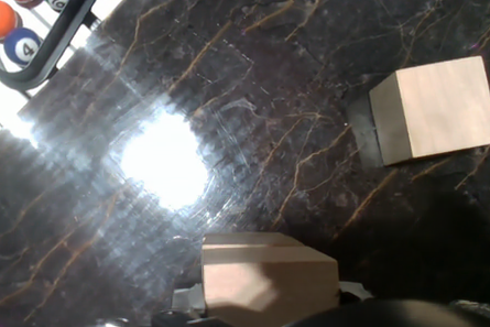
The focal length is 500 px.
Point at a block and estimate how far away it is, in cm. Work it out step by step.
Pixel: (431, 99)
Endpoints: (423, 65), (441, 152)
Size in the image = √((441 − 423)² + (152 − 65)²) = 89 px
Physical size ≈ 5.0 cm
Distance = focal length × physical size / size in the image = 500 × 5.0 / 89 = 28.1 cm
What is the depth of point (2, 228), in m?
0.342
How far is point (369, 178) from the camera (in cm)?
32.8
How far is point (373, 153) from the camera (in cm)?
32.9
